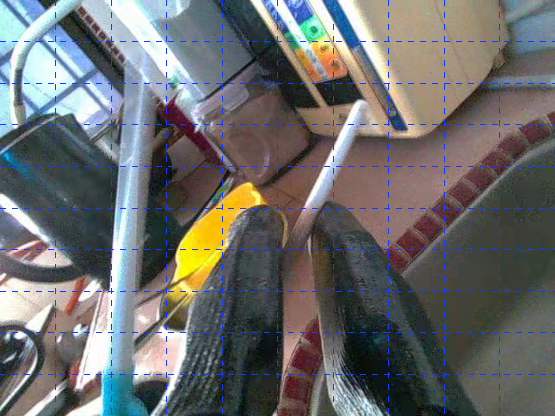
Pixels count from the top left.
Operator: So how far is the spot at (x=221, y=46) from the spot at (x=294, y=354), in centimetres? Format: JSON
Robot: {"value_cm": 38.8}
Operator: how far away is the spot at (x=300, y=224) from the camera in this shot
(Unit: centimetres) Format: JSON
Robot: {"value_cm": 9.5}
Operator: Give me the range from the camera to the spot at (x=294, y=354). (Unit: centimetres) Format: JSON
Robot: {"value_cm": 24.9}
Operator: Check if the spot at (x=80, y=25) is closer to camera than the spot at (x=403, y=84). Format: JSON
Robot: {"value": false}
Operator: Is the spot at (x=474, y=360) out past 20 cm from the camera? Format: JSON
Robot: {"value": true}
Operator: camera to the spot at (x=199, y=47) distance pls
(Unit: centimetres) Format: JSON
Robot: {"value_cm": 45.1}
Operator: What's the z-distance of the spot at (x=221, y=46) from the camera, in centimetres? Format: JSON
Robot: {"value_cm": 45.8}
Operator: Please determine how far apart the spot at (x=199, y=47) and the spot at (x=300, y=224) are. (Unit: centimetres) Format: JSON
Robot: {"value_cm": 42.6}
